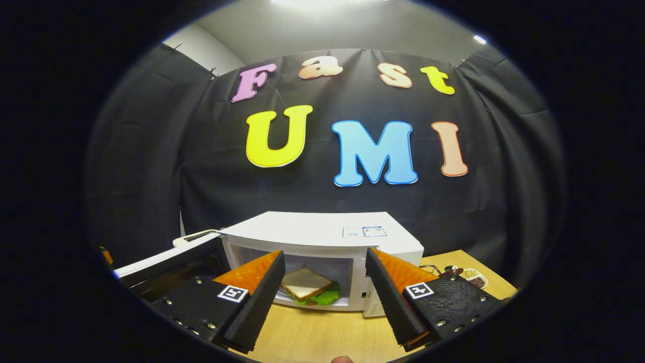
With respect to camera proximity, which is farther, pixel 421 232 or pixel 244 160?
pixel 244 160

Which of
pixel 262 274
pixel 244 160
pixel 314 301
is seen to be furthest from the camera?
pixel 244 160

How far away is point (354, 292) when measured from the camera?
23.9 centimetres

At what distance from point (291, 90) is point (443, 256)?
112.5 centimetres

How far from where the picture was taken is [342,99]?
638 millimetres

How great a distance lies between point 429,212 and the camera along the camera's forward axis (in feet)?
1.808

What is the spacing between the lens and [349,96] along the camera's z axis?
635mm

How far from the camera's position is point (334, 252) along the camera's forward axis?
0.241 m

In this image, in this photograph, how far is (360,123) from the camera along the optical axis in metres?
0.619

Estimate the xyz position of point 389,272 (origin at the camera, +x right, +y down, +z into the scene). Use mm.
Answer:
(48, 73, 96)

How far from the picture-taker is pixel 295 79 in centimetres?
68.3

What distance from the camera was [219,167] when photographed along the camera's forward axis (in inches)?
27.38

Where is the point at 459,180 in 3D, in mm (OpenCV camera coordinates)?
(599, -23, 533)

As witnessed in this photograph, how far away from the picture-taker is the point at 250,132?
68.1 cm

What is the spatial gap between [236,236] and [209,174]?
63.4 cm

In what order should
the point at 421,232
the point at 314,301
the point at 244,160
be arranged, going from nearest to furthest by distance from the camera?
the point at 314,301, the point at 421,232, the point at 244,160

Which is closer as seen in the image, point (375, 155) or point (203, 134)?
point (375, 155)

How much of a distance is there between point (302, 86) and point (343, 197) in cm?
64.2

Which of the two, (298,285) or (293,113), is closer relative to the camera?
(298,285)

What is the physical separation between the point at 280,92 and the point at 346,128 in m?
0.423

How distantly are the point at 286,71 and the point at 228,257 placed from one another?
1012 mm

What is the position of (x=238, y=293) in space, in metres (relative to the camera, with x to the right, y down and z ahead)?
(-0.048, 0.069, 0.061)

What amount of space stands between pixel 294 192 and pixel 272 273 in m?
0.538
